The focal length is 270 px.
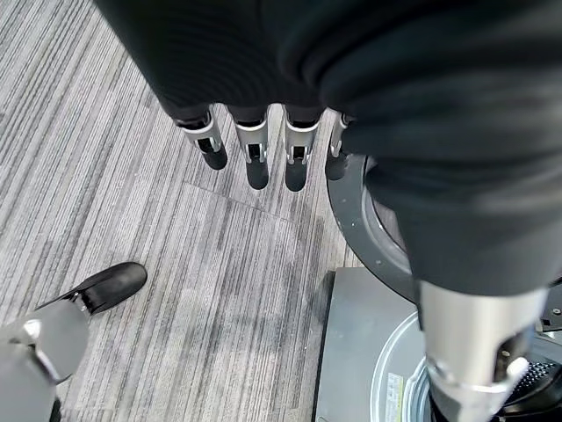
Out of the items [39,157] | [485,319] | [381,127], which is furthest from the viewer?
[39,157]

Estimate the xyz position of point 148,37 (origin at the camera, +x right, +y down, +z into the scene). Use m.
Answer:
(-0.031, -0.042, 0.060)

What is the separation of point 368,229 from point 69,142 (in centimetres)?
55.6

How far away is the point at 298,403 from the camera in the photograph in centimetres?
65.9

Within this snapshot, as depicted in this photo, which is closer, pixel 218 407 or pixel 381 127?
pixel 381 127

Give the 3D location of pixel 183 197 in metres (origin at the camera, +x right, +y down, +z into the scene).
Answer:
(-0.221, -0.063, 0.583)

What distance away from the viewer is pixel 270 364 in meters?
0.637

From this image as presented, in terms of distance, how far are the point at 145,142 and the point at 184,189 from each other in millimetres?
117

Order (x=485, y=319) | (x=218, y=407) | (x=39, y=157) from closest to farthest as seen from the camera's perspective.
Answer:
1. (x=485, y=319)
2. (x=39, y=157)
3. (x=218, y=407)

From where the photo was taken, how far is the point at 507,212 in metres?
0.060

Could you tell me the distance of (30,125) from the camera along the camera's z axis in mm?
467

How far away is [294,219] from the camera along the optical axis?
0.731 metres

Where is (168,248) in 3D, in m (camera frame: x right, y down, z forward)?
(-0.242, 0.043, 0.555)

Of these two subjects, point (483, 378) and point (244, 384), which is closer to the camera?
point (483, 378)

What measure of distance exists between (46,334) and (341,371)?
21.17 inches

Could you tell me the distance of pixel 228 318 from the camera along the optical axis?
0.599 m

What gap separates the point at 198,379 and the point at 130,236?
0.314m

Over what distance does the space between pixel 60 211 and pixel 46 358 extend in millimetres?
308

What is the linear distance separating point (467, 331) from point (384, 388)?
0.540 metres

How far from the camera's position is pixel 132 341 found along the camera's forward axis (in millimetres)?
504

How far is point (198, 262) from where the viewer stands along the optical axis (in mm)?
582

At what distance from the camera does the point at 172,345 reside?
1.761 ft

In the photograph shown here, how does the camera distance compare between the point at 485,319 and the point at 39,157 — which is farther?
the point at 39,157
